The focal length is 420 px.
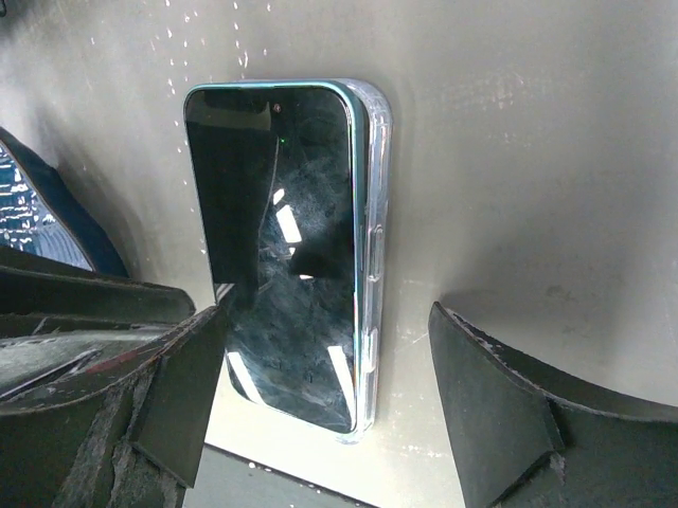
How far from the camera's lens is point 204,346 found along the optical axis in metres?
0.12

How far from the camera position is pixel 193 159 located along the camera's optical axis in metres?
0.16

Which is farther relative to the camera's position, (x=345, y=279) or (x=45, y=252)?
(x=45, y=252)

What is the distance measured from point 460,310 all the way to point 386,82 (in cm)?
8.2

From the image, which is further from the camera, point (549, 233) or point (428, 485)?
point (428, 485)

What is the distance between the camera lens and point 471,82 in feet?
0.40

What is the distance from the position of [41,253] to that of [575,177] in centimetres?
32.4

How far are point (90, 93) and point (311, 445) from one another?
228 millimetres

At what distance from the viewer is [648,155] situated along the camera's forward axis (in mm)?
104

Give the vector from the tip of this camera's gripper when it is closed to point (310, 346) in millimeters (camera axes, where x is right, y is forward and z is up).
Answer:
(-7, 17, -15)

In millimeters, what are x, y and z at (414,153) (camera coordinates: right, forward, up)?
(25, 137, 34)

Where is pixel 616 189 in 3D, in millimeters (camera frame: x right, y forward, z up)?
(74, 110, 18)

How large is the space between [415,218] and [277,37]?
0.09 meters

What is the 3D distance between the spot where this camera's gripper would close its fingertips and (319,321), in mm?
10

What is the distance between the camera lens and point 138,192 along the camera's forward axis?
23.3 centimetres

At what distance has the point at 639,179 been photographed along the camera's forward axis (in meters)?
0.11

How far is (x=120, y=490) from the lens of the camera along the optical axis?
75 mm

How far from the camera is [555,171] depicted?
116 millimetres

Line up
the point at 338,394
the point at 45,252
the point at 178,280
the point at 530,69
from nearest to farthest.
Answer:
1. the point at 530,69
2. the point at 338,394
3. the point at 178,280
4. the point at 45,252

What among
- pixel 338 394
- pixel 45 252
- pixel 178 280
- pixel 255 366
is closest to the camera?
pixel 338 394

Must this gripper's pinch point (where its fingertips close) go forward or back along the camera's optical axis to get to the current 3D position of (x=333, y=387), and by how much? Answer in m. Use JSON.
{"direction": "forward", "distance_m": 0.019}

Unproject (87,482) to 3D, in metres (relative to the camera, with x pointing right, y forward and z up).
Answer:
(-0.040, 0.066, -0.036)

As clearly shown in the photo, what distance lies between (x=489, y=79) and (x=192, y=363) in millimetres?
115

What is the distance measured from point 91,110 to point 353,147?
0.623 feet

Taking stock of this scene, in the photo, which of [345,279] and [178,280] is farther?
[178,280]

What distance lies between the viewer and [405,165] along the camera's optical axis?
14.1 centimetres

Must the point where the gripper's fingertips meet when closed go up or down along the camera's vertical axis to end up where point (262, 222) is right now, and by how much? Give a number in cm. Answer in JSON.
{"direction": "up", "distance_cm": 3.3}
